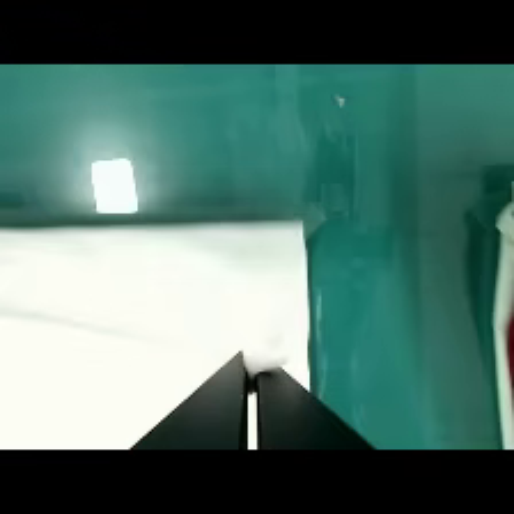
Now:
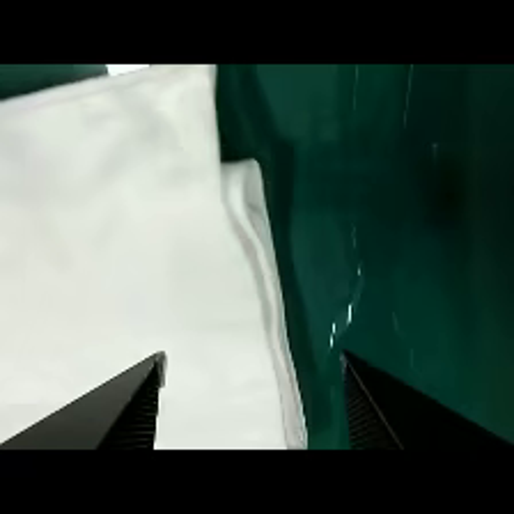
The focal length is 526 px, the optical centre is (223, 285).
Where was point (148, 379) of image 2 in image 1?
on the gripper
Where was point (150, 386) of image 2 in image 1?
on the gripper
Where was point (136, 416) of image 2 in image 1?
on the gripper
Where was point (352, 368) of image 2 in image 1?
on the gripper
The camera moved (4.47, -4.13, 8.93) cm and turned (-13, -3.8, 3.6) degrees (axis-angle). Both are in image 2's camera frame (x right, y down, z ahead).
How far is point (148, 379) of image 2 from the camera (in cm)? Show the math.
Match in image 1: it moves with the camera, so can't triangulate
Depth by eye ≈ 14.6 cm
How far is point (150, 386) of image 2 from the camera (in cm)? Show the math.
Match in image 1: it moves with the camera, so can't triangulate
Depth by eye ≈ 14.8 cm
